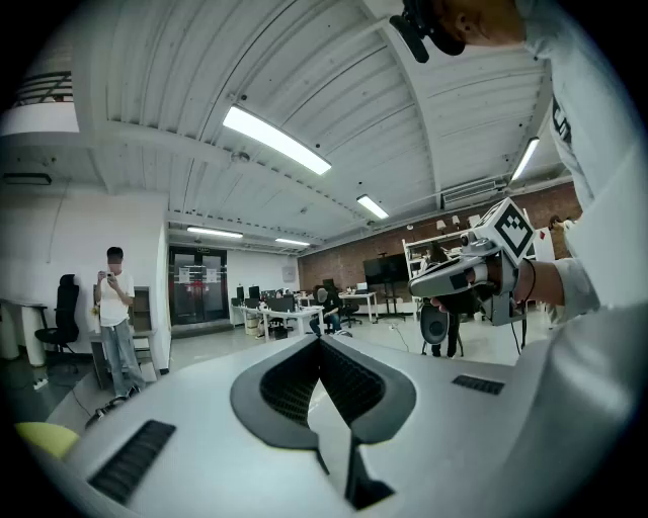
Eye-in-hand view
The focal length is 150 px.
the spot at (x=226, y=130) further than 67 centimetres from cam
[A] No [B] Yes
B
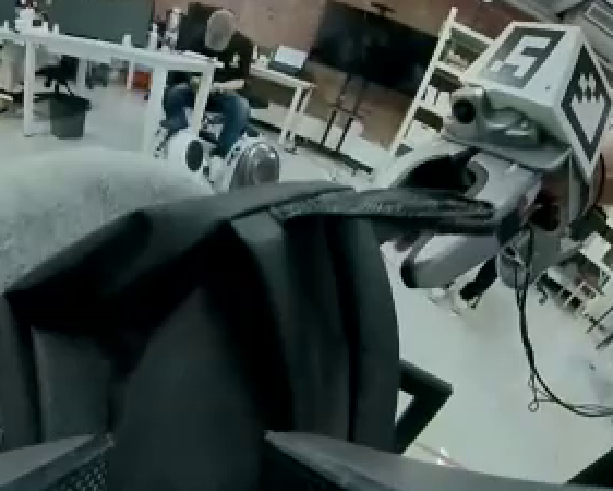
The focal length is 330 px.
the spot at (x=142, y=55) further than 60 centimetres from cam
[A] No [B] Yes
B
